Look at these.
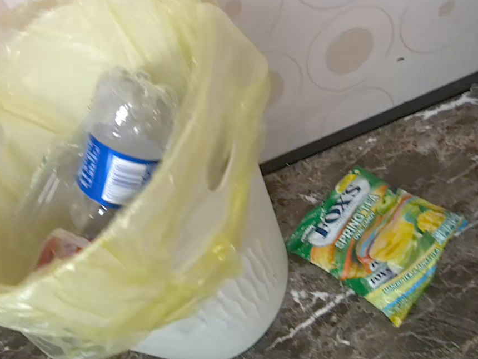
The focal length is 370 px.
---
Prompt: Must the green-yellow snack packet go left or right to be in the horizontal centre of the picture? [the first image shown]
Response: left

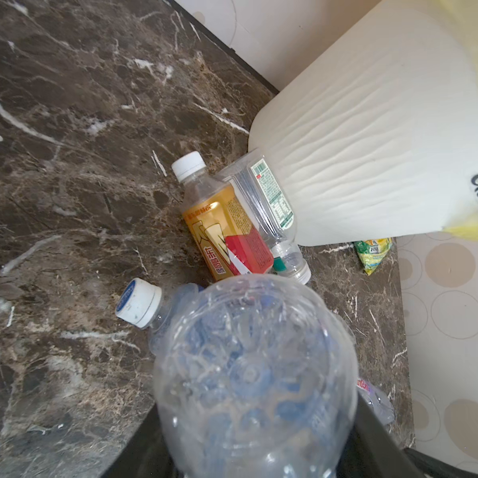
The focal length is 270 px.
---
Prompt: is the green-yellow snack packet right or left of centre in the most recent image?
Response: right

